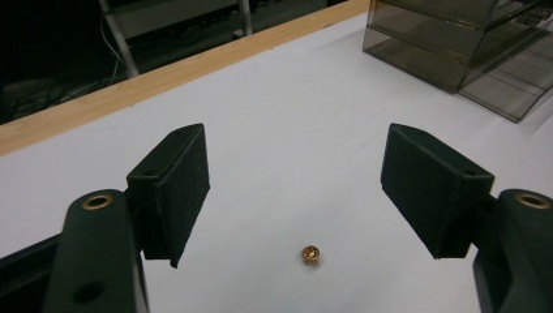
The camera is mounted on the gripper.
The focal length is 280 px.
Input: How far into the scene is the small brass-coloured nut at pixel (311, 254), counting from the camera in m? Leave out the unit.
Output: 0.189
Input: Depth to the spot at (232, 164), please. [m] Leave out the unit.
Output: 0.254
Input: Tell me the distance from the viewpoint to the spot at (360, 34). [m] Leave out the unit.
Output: 0.424
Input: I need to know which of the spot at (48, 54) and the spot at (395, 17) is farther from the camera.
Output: spot at (48, 54)
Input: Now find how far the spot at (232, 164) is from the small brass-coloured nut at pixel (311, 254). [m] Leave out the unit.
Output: 0.107
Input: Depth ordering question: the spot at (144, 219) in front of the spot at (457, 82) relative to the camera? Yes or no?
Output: Yes
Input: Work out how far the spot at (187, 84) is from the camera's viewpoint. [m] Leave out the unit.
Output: 0.351
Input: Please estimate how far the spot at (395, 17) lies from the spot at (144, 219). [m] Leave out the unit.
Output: 0.348
